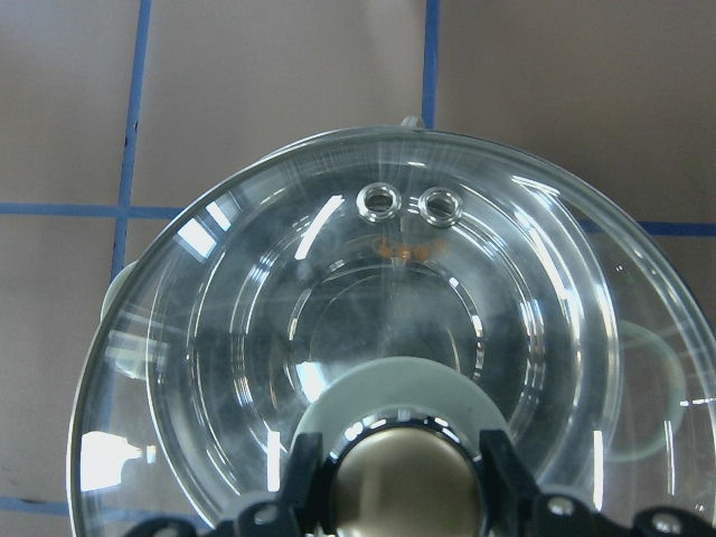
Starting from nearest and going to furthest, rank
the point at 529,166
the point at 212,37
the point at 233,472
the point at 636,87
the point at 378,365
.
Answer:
1. the point at 378,365
2. the point at 529,166
3. the point at 233,472
4. the point at 636,87
5. the point at 212,37

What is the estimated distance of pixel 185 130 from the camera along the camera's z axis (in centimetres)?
42.5

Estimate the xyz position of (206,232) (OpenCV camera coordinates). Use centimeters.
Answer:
(-6.4, -1.3, 20.8)

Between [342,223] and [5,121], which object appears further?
[5,121]

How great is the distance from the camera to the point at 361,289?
239 mm

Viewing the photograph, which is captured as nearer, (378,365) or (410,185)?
(378,365)

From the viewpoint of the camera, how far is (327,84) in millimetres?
418

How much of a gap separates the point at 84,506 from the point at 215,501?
0.161 ft

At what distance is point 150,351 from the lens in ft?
0.69

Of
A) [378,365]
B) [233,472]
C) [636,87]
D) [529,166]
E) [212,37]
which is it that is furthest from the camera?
[212,37]

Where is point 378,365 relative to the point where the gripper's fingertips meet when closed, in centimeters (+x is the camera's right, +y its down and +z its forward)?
(-0.6, -2.9, 0.1)

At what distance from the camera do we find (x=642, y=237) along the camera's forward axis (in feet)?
0.62

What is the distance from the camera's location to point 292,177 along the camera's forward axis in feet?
0.68

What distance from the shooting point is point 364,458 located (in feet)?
0.43

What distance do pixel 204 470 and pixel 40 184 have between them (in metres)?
0.34

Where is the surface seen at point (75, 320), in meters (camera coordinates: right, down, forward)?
(-0.234, 0.045, 0.416)

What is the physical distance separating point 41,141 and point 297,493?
439 millimetres

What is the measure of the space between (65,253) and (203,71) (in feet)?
0.62

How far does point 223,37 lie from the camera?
431 mm

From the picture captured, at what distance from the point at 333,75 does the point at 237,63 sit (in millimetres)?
82

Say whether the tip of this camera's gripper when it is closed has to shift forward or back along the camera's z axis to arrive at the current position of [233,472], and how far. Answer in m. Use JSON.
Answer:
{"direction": "forward", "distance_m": 0.059}

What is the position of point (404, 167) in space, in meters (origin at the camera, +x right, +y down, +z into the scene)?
(0.016, -0.039, 0.208)

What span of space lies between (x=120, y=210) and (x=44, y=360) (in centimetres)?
13.5

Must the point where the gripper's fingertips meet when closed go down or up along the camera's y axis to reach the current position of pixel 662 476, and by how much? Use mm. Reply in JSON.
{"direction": "down", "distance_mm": 21}

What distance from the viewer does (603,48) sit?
401 mm

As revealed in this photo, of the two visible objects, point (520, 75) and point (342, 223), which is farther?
point (520, 75)

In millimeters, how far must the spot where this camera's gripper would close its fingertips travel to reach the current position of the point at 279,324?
91
